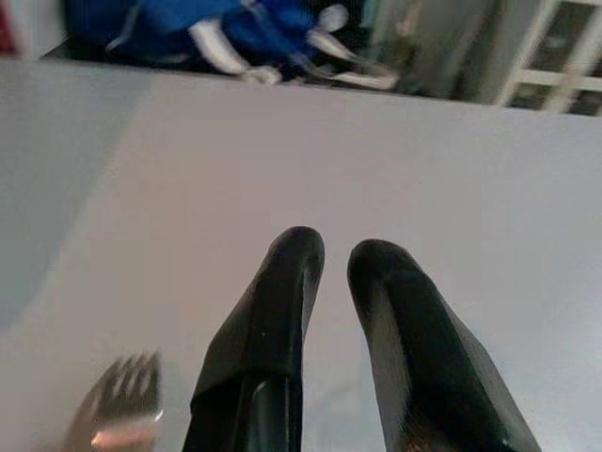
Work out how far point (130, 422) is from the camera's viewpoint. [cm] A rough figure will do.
18 centimeters
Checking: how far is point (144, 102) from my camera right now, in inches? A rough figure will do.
18 inches
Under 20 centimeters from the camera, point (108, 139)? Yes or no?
No
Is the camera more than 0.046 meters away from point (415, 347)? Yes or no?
Yes
